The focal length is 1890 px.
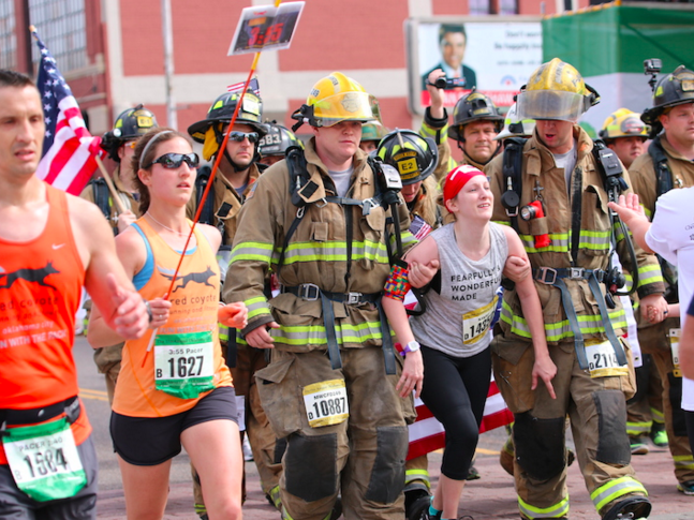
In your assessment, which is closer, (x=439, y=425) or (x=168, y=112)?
(x=439, y=425)

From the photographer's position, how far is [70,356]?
21.7 ft

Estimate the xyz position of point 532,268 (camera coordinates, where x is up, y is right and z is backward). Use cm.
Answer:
(-5, 111, -1131)

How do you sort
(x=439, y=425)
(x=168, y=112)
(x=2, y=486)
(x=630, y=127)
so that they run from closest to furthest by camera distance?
(x=2, y=486) → (x=439, y=425) → (x=630, y=127) → (x=168, y=112)

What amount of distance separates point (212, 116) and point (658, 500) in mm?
4174

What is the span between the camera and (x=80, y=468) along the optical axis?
21.2 feet

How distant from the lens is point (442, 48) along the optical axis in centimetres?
5544

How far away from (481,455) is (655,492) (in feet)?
11.0

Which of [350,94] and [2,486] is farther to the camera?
[350,94]

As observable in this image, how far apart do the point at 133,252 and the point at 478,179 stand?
8.58ft

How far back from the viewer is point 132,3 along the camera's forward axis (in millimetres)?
56939

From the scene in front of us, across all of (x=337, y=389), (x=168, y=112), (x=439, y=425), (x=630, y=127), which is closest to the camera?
(x=337, y=389)

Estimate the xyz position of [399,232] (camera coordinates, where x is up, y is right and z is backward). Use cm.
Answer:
(16, 30, -1061)

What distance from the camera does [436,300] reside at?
1075 centimetres

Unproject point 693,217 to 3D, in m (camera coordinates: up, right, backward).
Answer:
(0.18, 1.42, -7.75)

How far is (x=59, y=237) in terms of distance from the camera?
21.2 feet

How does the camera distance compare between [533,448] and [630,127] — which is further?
[630,127]

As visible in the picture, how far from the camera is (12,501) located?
20.2ft

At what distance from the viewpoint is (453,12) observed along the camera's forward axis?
6091cm

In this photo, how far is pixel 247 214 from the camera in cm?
1019

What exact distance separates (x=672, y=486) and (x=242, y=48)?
20.0ft

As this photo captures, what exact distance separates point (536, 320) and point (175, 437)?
3.05 meters

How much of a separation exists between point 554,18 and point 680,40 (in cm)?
249
